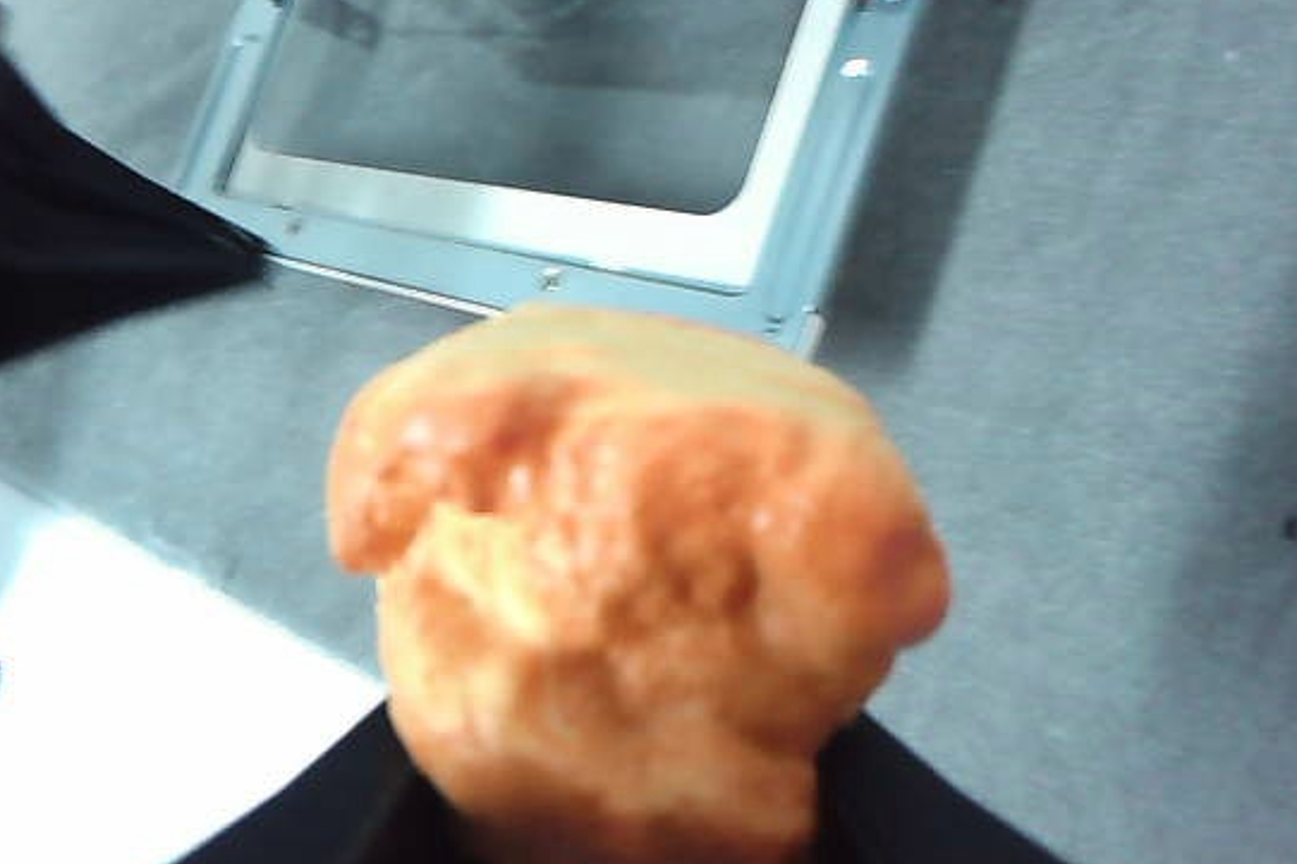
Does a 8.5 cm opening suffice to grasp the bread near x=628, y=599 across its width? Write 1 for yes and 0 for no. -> 1
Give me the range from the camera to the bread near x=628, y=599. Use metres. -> 0.076 m
